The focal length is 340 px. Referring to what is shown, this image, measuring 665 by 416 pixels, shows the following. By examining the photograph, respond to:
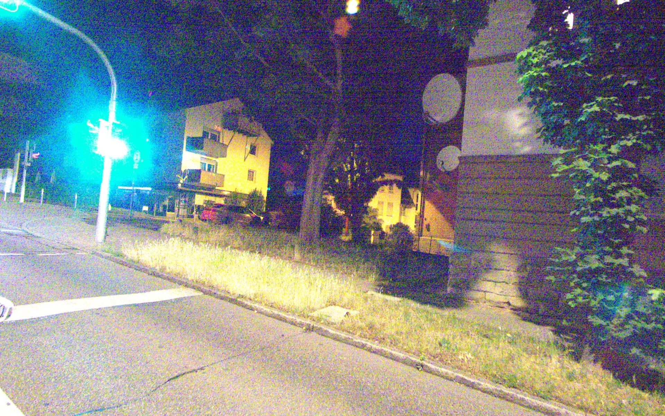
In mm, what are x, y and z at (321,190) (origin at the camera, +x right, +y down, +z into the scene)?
(-431, -918, 12121)

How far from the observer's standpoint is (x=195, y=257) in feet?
24.1

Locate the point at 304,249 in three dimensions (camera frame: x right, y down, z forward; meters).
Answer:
(-0.96, 1.03, 11.30)

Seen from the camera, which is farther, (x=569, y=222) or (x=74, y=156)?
(x=74, y=156)

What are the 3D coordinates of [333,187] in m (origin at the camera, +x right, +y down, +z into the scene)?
(-0.06, -1.93, 23.21)

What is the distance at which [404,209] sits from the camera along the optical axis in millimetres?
43809

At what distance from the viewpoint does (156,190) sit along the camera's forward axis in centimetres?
3113

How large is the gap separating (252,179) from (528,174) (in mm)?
32959

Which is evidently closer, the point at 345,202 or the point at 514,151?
the point at 514,151

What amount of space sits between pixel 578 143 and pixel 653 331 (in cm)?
205

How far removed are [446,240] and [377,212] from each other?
17.8 m

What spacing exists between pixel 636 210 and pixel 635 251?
0.41 m

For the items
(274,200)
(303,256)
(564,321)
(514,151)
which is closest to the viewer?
(564,321)

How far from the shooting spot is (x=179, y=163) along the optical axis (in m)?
29.3

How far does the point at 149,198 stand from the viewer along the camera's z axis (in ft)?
104

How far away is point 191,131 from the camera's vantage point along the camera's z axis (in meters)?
29.7

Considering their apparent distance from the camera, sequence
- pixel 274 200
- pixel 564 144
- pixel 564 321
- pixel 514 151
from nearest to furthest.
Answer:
pixel 564 144, pixel 564 321, pixel 514 151, pixel 274 200

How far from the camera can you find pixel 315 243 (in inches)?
465

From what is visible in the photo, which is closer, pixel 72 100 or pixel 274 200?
pixel 72 100

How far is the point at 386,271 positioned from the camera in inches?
376

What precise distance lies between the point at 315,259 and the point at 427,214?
1381cm

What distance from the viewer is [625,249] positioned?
3.74 m

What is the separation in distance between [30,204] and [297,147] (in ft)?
50.6
